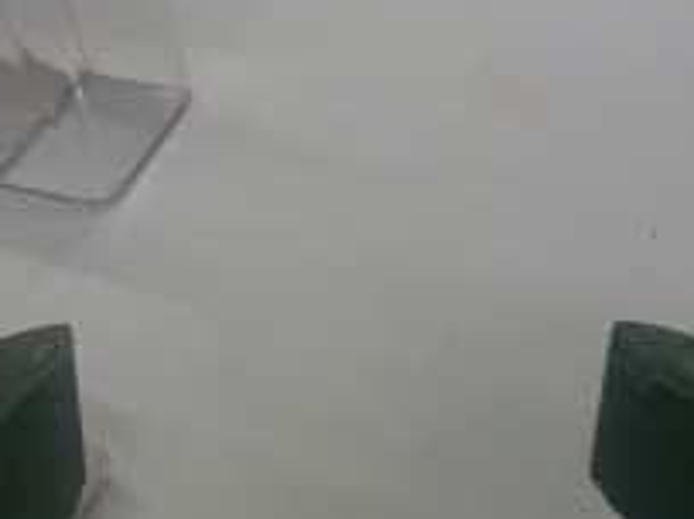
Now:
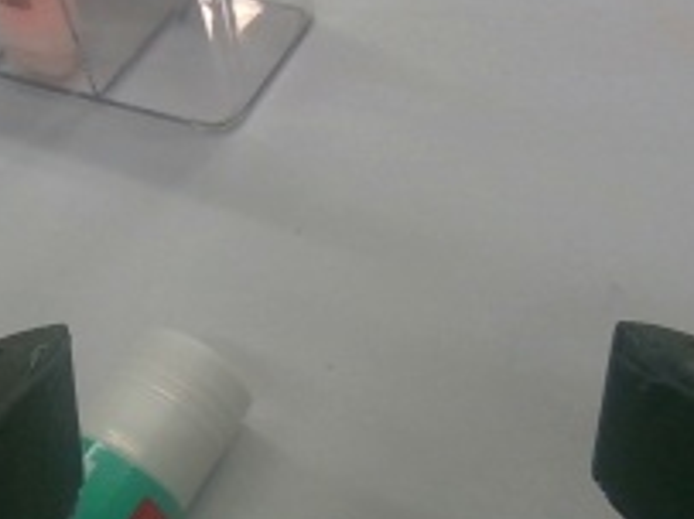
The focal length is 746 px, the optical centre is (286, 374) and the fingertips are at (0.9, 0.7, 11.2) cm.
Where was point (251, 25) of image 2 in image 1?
[129, 107]
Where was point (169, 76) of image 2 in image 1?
[56, 159]
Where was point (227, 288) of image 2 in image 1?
[103, 353]
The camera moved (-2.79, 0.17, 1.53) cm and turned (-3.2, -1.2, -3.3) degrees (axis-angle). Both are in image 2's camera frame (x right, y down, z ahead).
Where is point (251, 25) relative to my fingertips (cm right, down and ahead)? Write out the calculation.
Match in image 1: (129, 107)
Lens distortion: small
Corrected for the turn = (129, 107) rotated by (3.2, 1.2, 3.3) degrees = (159, 52)
Shift in x = 159 − 251 = -92 px
Pixels from centre = 159 − 286 = -127 px
Depth = (focal length × move right − pixels from centre × move ahead) / shift = (746 × (-2.79) − (-127) × 1.53) / (-92) = (-2081.34 − (-194.31)) / (-92) = -1887.03 / (-92) = 20.5 cm
Right of the camera = (x − centre x) × depth / focal length = (251 − 286) × 20.5 / 746 = -1.0 cm
Down from the camera = (y − centre y) × depth / focal length = (25 − 374) × 20.5 / 746 = -9.6 cm
Offset = (right, down, depth) − fingertips = (-1.0, -9.6, 20.5) − (0.9, 0.7, 11.2) = (-1.9, -10.3, 9.3) cm
Would the fingertips close on that exact spot? no
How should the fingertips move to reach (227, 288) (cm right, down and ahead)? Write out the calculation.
Match in image 1: (103, 353)
Lens distortion: small
Corrected for the turn = (103, 353) rotated by (3.2, 1.2, 3.3) degrees = (122, 301)
Shift in x = 122 − 227 = -105 px
Pixels from centre = 122 − 286 = -164 px
Depth = (focal length × move right − pixels from centre × move ahead) / shift = (746 × (-2.79) − (-164) × 1.53) / (-105) = (-2081.34 − (-250.92)) / (-105) = -1830.42 / (-105) = 17.4 cm
Right of the camera = (x − centre x) × depth / focal length = (227 − 286) × 17.4 / 746 = -1.4 cm
Down from the camera = (y − centre y) × depth / focal length = (288 − 374) × 17.4 / 746 = -2.0 cm
Offset = (right, down, depth) − fingertips = (-1.4, -2.0, 17.4) − (0.9, 0.7, 11.2) = (-2.3, -2.7, 6.2) cm
Would the fingertips close on that exact spot? no
